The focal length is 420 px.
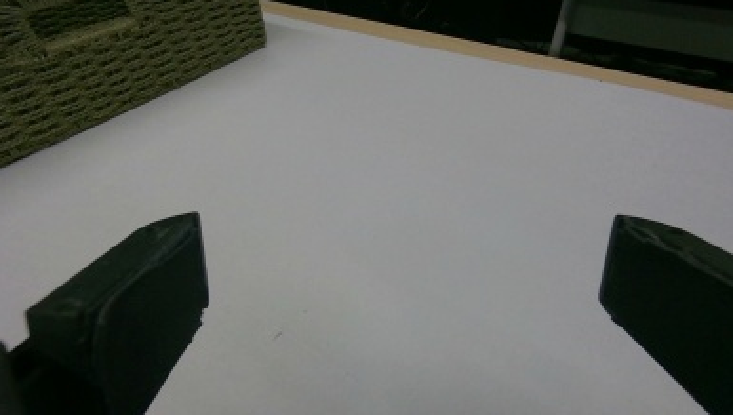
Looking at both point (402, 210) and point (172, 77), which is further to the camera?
point (172, 77)

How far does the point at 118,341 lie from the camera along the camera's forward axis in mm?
58

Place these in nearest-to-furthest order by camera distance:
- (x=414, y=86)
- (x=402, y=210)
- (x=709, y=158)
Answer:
(x=402, y=210)
(x=709, y=158)
(x=414, y=86)

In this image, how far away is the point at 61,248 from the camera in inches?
10.50

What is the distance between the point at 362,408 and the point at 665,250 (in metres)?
0.15

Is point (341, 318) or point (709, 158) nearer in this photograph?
point (341, 318)

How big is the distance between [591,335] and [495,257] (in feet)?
0.21

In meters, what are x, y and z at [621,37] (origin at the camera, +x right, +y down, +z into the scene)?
(0.904, -0.605, 1.451)

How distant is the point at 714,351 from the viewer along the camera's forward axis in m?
0.07

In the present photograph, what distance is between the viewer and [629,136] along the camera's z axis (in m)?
0.34

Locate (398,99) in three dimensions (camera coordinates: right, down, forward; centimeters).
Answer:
(3.1, -10.3, 39.4)

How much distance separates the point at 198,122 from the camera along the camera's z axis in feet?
1.24

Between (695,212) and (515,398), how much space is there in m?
0.19

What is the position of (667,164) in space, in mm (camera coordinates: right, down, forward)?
(226, -32, 309)

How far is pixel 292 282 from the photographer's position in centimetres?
24.1

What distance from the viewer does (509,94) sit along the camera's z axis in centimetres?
39.7

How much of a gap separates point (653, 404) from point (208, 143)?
1.121 feet

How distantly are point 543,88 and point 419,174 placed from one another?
0.19m

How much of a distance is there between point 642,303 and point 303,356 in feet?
0.53

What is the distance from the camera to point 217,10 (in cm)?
43.9

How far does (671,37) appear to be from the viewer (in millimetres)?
1376

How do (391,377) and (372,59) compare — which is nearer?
(391,377)

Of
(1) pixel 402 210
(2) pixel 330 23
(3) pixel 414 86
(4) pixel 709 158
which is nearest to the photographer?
(1) pixel 402 210
